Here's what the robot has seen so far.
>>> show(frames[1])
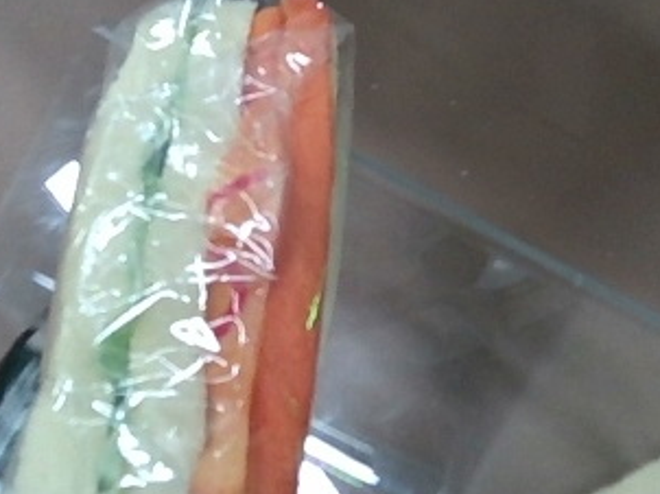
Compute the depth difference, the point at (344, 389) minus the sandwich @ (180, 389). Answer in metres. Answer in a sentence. Subtracting the depth of the sandwich @ (180, 389) from that of the point at (344, 389) gives 0.243 m.
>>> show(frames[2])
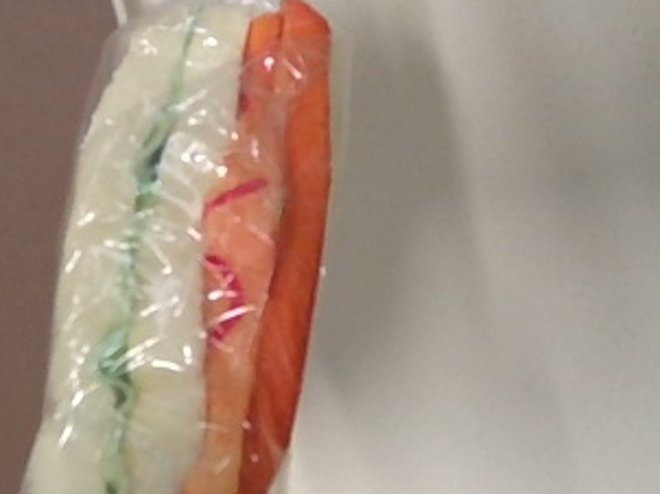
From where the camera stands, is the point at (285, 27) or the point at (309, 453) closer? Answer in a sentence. Measured from the camera, the closer of the point at (285, 27) and the point at (309, 453) is the point at (285, 27).
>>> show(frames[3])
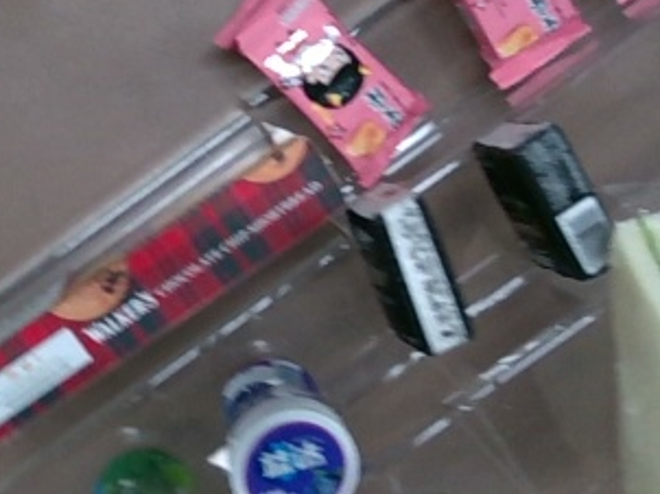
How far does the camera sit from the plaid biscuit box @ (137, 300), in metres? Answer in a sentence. The plaid biscuit box @ (137, 300) has a depth from the camera of 0.399 m.
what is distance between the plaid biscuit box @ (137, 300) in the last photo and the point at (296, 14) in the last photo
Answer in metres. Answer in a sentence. The plaid biscuit box @ (137, 300) in the last photo and the point at (296, 14) in the last photo sit about 0.171 m from each other.
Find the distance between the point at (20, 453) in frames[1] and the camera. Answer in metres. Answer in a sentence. The range from the camera to the point at (20, 453) in frames[1] is 0.129 m.
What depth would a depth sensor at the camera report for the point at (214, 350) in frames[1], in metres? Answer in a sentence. In camera coordinates, the point at (214, 350) in frames[1] has a depth of 0.141 m.
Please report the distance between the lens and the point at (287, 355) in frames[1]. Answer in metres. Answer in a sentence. From the lens, the point at (287, 355) in frames[1] is about 0.148 m away.
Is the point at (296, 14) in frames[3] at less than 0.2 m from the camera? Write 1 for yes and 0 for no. 0
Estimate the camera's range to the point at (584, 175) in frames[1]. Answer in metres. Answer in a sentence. The point at (584, 175) in frames[1] sits 0.377 m from the camera.
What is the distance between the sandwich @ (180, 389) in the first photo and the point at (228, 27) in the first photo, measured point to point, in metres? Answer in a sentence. As the crow flies, the sandwich @ (180, 389) in the first photo to the point at (228, 27) in the first photo is 0.081 m.
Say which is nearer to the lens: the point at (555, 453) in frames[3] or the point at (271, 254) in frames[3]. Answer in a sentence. Of the two, the point at (555, 453) in frames[3] and the point at (271, 254) in frames[3], the one nearest the camera is the point at (271, 254) in frames[3].
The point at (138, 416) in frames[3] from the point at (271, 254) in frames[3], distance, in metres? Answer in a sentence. From the point at (138, 416) in frames[3] to the point at (271, 254) in frames[3] it is 0.167 m.
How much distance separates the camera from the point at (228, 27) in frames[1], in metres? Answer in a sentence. The distance between the lens and the point at (228, 27) in frames[1] is 0.177 m.
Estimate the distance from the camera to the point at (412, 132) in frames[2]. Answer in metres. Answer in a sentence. From where the picture was taken, the point at (412, 132) in frames[2] is about 0.279 m away.
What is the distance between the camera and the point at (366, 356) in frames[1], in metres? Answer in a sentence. Seen from the camera, the point at (366, 356) in frames[1] lies at a depth of 0.379 m.
